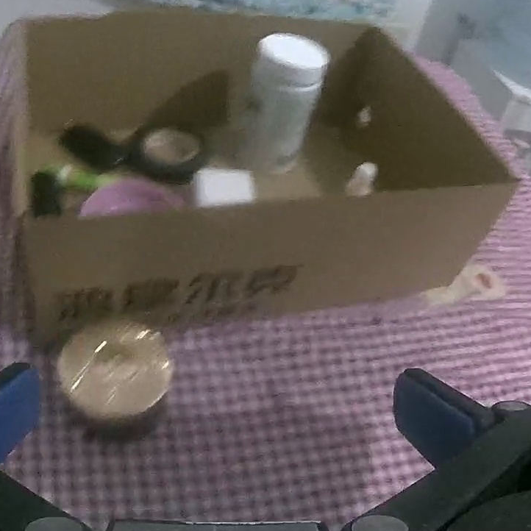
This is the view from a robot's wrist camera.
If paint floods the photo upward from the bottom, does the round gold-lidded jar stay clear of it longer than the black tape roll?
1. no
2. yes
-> 1. no
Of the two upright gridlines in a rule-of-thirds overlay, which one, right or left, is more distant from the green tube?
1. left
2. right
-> 2. right
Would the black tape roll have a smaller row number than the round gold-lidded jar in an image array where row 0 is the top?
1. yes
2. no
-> 1. yes
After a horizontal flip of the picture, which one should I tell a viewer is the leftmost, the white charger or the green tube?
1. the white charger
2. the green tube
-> 1. the white charger
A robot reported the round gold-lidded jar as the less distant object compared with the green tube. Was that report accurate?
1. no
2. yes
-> 2. yes
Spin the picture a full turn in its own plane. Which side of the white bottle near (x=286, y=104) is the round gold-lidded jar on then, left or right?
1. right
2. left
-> 2. left
